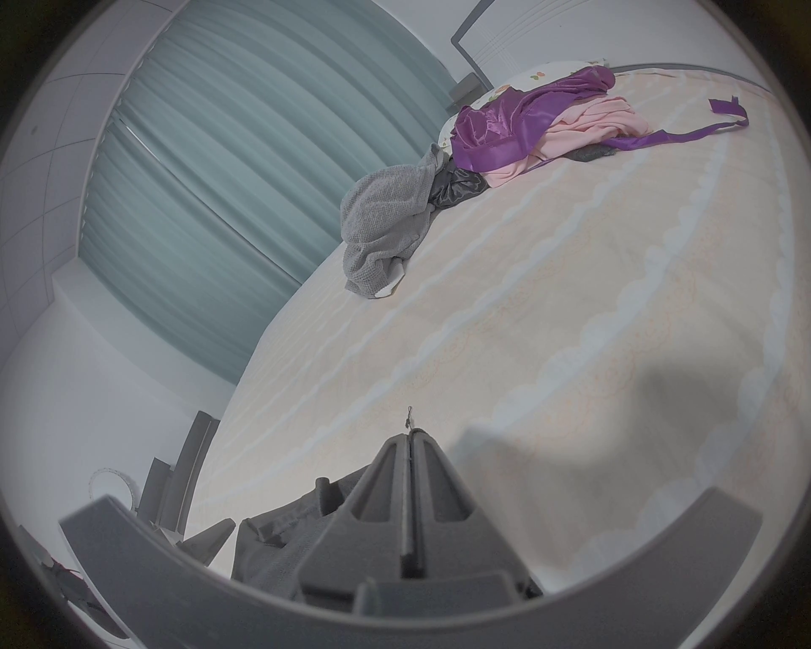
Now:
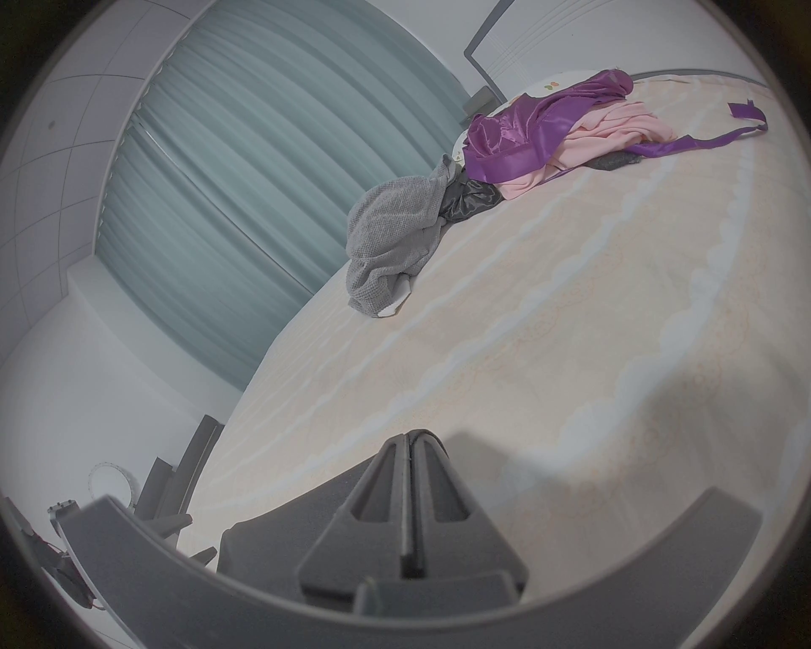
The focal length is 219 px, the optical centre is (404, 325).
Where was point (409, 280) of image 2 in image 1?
[402, 263]
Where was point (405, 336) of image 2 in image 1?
[402, 312]
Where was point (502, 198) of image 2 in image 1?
[487, 186]
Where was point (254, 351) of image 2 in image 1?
[244, 343]
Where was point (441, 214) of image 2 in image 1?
[430, 201]
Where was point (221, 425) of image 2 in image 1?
[215, 420]
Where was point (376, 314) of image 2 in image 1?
[373, 295]
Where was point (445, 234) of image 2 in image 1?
[435, 220]
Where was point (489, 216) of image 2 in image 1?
[475, 203]
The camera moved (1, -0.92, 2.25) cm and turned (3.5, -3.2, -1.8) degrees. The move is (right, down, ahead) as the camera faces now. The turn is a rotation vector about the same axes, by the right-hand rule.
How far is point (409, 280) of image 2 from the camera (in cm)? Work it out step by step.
Match in image 1: (402, 263)
Lens distortion: small
Corrected for the turn = (402, 263) rotated by (-3.5, 3.2, 1.8) degrees = (416, 277)
Parallax in x = 416 − 409 = 7 px, too small to triangulate
Estimated depth ≈ 28.4 cm
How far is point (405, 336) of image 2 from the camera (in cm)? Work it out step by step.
Match in image 1: (402, 312)
Lens distortion: small
Corrected for the turn = (402, 312) rotated by (-3.5, 3.2, 1.8) degrees = (414, 326)
Parallax in y = 326 − 336 = -10 px
Pixels from centre = 326 − 325 = 1 px
Depth = (focal length × move down − pixels from centre × move ahead) / parallax = (219 × (-0.92) − 1 × 2.25) / (-10) = (-201.48 − 2.25) / (-10) = -203.73 / (-10) = 20.4 cm
